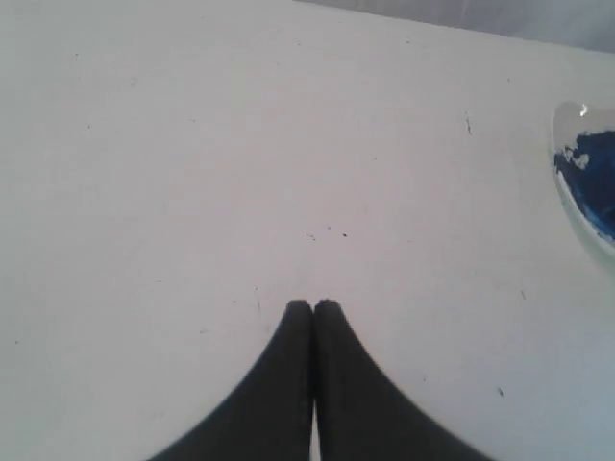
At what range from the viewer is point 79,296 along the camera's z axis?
0.262 m

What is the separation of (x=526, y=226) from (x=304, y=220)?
0.531 ft

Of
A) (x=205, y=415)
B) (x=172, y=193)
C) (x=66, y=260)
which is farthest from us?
(x=172, y=193)

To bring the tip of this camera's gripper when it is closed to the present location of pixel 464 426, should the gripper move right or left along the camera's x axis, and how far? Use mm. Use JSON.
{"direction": "right", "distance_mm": 74}

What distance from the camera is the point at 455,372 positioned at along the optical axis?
250mm

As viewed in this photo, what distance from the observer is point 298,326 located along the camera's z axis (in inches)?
3.92

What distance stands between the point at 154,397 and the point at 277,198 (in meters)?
0.159

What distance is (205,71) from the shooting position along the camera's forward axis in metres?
0.463

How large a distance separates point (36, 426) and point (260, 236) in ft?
0.508

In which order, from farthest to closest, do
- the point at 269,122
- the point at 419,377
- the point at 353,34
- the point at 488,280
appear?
the point at 353,34 → the point at 269,122 → the point at 488,280 → the point at 419,377

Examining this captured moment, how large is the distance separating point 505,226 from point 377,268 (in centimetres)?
11.1

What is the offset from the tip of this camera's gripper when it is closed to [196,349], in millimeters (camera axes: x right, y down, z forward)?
(-58, 40, 126)

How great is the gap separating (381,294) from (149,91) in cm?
28.3

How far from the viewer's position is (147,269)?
0.923 feet

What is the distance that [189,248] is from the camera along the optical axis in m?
0.297

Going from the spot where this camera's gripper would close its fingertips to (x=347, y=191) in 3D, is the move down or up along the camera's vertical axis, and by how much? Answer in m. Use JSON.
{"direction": "up", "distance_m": 0.045}

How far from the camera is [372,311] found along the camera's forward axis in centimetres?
27.5

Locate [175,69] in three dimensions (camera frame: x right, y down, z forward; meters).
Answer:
(-0.126, -0.135, 0.461)

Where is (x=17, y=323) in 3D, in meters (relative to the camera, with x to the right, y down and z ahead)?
(-0.148, 0.059, 0.247)

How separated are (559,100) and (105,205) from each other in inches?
17.73

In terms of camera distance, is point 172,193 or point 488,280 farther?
point 172,193

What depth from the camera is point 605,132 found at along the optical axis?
1.442 ft

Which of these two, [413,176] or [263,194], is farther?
[413,176]

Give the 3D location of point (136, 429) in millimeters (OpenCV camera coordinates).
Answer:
(-75, 98, 213)

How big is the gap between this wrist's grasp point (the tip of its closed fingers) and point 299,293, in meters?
0.160

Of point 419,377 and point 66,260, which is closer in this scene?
point 419,377

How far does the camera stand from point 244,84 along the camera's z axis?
451mm
